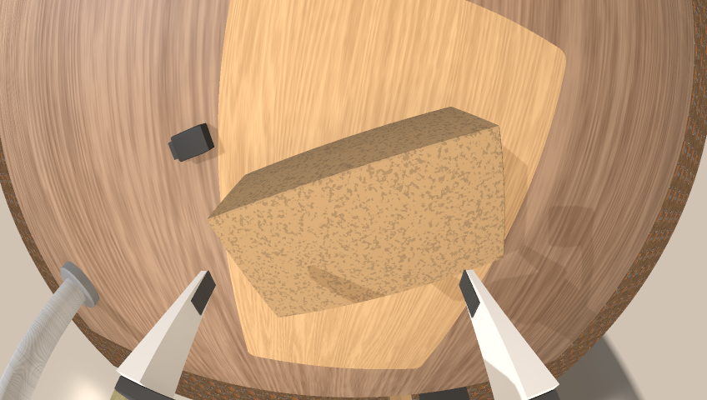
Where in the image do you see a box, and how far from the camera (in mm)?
[369, 213], 119 mm

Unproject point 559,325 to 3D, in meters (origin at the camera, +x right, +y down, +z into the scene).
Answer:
(0.360, 0.219, 0.311)

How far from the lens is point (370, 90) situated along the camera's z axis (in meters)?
0.151

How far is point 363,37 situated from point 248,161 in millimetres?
113

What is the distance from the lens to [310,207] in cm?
11.7

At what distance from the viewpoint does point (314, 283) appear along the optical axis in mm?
140

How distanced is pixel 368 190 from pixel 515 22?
161mm

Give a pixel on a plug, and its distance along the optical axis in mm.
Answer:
(191, 142), 153 mm

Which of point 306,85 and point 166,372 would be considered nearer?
point 166,372

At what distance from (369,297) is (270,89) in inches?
5.65

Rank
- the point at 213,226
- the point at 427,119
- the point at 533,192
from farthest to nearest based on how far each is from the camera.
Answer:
the point at 533,192 > the point at 427,119 > the point at 213,226

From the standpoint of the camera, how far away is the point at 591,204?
0.197 m

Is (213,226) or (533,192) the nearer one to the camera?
(213,226)

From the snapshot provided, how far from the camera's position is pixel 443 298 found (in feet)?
0.796

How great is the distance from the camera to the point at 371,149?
0.410 feet

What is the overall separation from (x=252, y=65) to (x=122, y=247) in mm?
254

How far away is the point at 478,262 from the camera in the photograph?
0.137m

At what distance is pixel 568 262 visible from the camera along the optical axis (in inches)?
9.24

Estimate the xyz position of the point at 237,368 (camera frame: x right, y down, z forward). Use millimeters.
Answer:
(-187, 272, 324)
